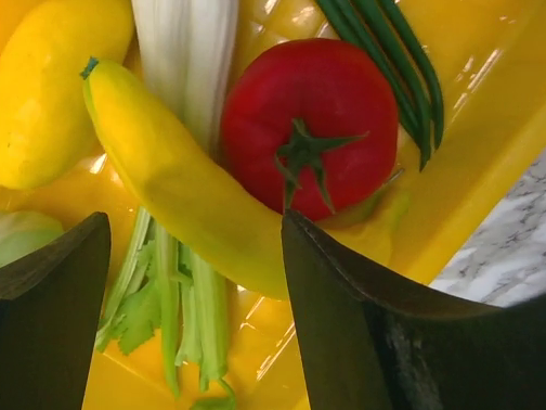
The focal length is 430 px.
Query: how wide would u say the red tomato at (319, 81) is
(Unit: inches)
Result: 3.0 inches.
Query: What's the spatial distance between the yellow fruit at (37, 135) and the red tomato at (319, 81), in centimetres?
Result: 13.9 centimetres.
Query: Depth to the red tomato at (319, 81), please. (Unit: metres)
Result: 0.171 metres.
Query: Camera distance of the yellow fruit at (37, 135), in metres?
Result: 0.213 metres.
